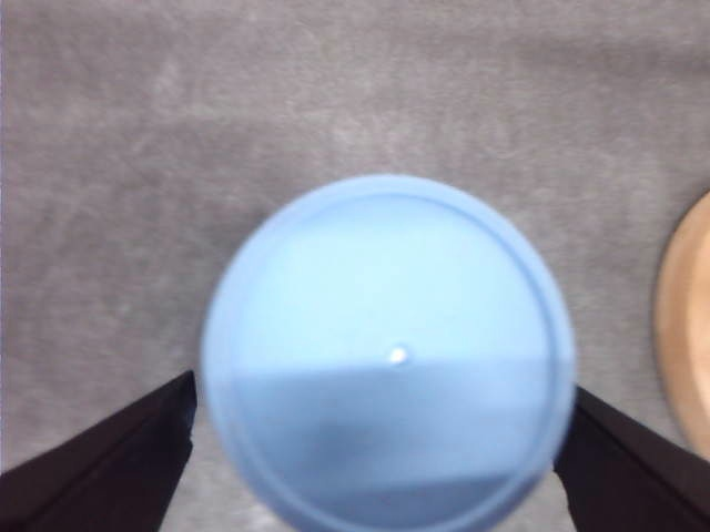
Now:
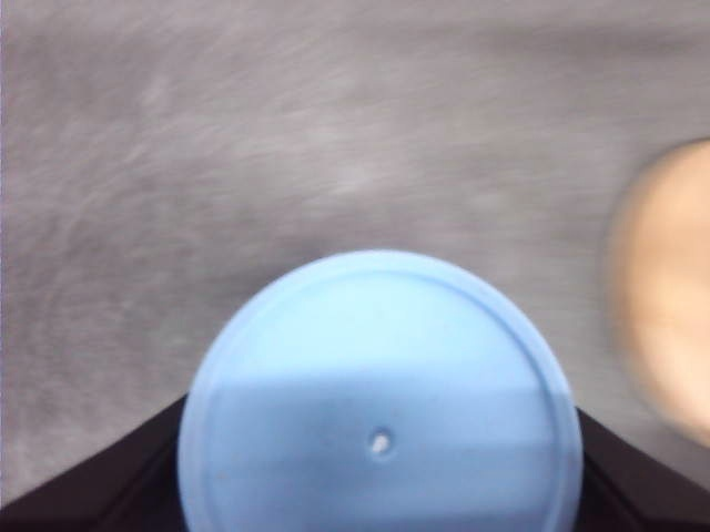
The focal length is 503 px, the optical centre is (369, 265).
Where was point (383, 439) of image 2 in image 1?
moved
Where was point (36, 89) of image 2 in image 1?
[35, 69]
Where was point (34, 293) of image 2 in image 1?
[23, 290]
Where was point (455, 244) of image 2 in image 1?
hidden
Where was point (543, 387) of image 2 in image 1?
moved
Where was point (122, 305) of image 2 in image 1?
[118, 308]
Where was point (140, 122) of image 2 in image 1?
[147, 112]
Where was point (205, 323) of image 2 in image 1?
hidden
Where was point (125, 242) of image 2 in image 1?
[125, 240]
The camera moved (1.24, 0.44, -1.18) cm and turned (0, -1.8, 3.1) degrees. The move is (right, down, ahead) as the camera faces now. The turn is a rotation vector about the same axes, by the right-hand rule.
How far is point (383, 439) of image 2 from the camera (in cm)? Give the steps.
In image 1: it moved, so can't triangulate
Depth ~ 7.9 cm
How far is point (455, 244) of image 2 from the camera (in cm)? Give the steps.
In image 1: hidden, so can't triangulate
Depth ~ 21.9 cm
